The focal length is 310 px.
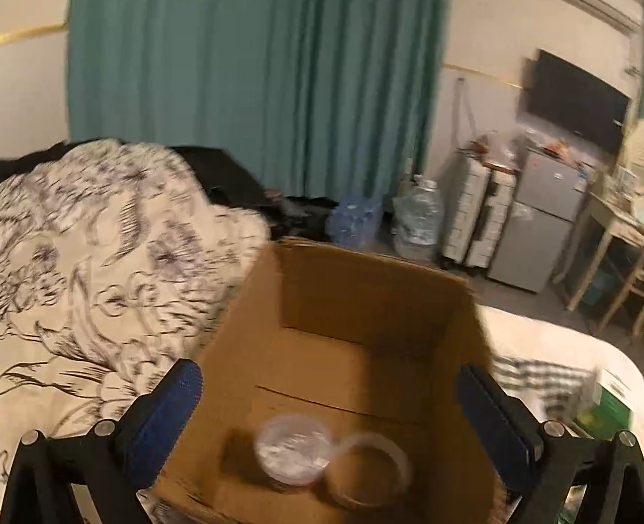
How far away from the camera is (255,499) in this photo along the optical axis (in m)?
0.229

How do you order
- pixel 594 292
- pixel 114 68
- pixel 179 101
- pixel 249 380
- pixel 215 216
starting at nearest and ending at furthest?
pixel 249 380 → pixel 215 216 → pixel 114 68 → pixel 179 101 → pixel 594 292

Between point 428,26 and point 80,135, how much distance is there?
1886mm

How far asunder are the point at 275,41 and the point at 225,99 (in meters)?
0.550

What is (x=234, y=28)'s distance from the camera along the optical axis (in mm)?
1121

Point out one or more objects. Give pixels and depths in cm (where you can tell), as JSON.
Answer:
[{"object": "clear tub", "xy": [293, 448]}, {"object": "cardboard box", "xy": [341, 282], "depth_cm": 34.8}]

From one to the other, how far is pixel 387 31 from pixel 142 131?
61.61 inches

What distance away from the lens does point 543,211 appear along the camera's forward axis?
1.326 meters

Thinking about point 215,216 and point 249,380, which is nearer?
point 249,380

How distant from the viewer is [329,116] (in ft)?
6.420

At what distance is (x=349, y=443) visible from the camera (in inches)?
11.44

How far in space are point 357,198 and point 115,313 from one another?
1.881 meters

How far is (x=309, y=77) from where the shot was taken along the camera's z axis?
5.965 ft

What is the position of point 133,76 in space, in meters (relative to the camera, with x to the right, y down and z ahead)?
(-0.646, -0.643, 0.776)

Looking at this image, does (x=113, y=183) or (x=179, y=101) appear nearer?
(x=113, y=183)

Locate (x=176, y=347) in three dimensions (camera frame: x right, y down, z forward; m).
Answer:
(-0.147, 0.085, 0.279)

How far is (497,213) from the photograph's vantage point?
1.432 m

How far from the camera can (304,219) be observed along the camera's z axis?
1.894m
